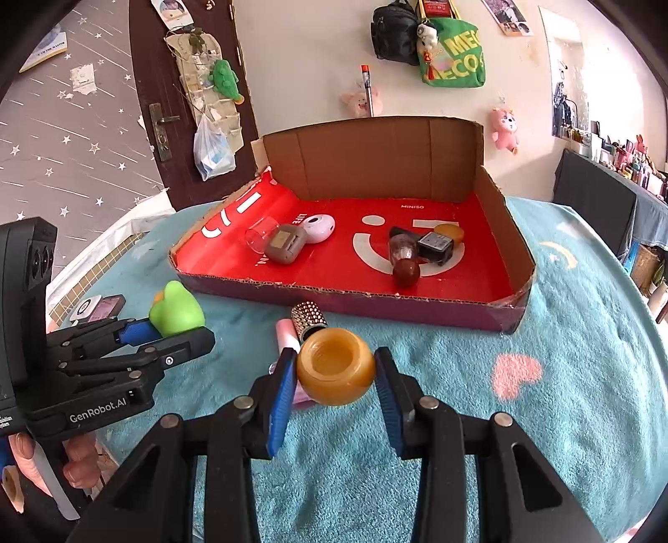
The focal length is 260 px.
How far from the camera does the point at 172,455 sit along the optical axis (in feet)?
0.158

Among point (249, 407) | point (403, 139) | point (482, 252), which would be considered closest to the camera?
point (249, 407)

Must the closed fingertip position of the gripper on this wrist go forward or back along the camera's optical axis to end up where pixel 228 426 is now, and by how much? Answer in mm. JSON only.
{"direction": "back", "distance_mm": 66}

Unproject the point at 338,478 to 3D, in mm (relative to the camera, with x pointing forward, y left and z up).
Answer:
(126, -2, -115)

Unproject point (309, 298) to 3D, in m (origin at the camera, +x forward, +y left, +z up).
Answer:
(0.214, 0.021, -0.007)

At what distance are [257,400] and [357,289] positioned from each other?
0.180 m

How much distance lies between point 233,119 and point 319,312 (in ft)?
4.312

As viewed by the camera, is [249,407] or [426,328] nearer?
[249,407]

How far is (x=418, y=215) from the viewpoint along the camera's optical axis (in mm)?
348

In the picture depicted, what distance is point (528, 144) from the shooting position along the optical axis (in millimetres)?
937

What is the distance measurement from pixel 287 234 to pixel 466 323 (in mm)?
214

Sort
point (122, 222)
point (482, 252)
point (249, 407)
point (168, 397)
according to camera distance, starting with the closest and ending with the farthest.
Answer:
point (249, 407)
point (168, 397)
point (482, 252)
point (122, 222)

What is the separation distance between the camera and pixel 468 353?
0.177 metres

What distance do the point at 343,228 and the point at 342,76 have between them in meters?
1.228

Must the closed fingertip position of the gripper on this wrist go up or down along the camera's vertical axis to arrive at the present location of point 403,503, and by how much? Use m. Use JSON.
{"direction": "down", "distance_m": 0.088}

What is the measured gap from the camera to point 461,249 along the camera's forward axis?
0.271 metres

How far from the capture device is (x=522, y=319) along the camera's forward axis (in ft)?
0.613

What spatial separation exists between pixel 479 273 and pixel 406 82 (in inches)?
50.04

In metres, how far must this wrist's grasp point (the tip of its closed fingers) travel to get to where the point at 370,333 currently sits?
0.085

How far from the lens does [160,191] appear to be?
71.7cm

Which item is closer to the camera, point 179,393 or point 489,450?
point 489,450

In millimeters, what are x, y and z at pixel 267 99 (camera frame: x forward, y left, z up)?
(1156, 392, 1118)

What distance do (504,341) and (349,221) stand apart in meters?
0.256

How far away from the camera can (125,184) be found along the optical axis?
56.6cm

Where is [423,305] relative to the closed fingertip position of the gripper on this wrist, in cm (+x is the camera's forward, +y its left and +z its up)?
(4.6, -6.3, 2.6)

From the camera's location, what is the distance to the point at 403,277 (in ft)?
0.754
